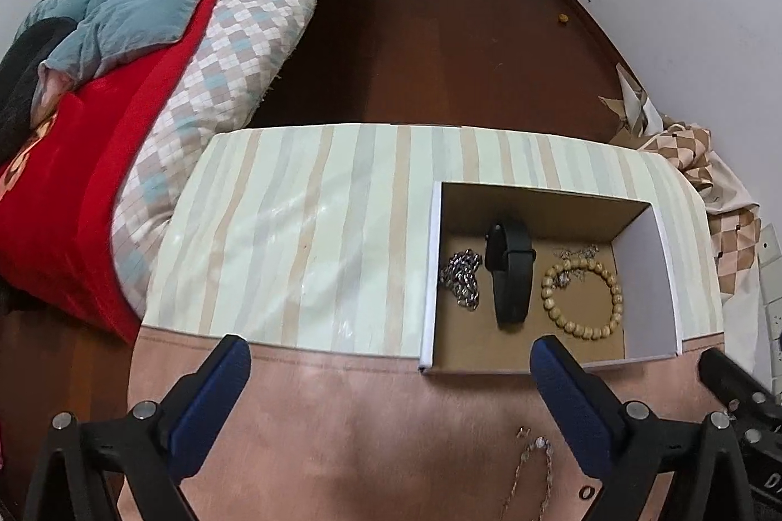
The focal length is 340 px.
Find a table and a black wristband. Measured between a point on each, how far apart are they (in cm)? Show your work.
Table: at (330, 445), depth ≈ 21.0 cm
Black wristband: at (508, 269), depth ≈ 21.6 cm
Gap in the image plane ≈ 17.5 cm
Depth gap = 21.6 − 21.0 = 0.6 cm
Distance = √(gap in the image plane² + depth gap²) = √(17.5² + 0.6²) = 17.5 cm
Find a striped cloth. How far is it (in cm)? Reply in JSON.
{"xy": [302, 217], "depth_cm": 29.2}
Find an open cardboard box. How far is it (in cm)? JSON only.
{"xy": [430, 272], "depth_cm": 19.2}
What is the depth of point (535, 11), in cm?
124.6
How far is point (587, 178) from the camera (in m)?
0.30
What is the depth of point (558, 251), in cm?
26.5
